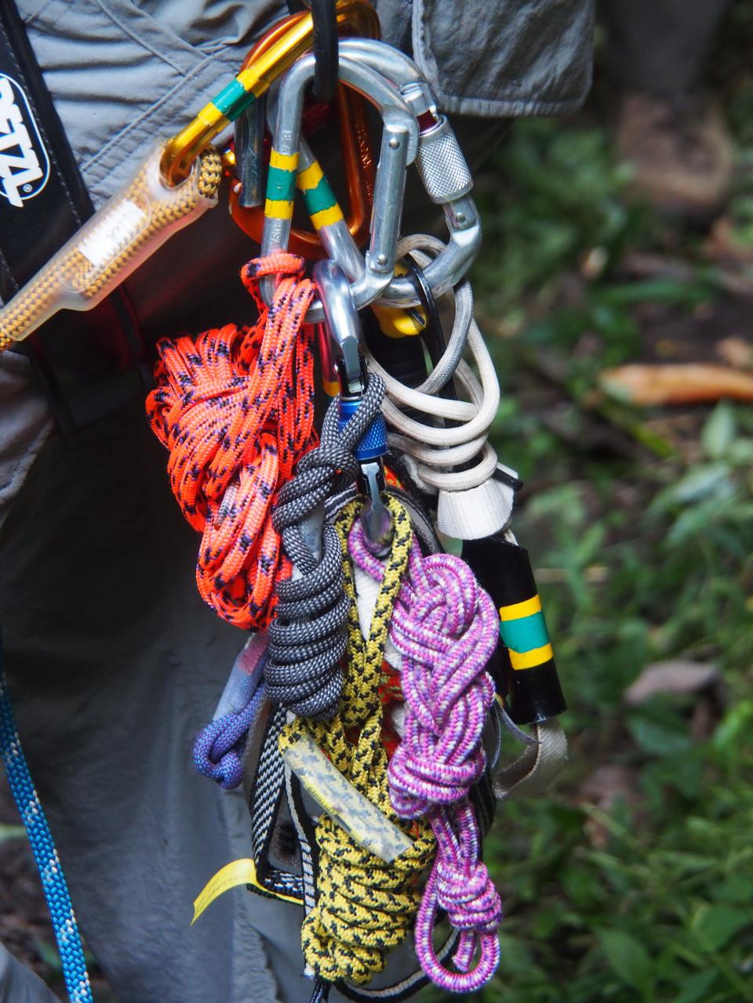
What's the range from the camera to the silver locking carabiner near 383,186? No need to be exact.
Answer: roughly 26 inches
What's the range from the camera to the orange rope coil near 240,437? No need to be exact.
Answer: roughly 26 inches
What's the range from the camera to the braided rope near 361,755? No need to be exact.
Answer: roughly 27 inches
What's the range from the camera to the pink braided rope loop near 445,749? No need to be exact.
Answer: roughly 26 inches
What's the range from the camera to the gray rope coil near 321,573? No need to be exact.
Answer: roughly 25 inches
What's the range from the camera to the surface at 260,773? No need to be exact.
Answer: roughly 28 inches
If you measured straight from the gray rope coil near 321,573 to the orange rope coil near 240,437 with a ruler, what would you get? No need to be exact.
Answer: roughly 3 inches
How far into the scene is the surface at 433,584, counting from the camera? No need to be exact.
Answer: roughly 27 inches
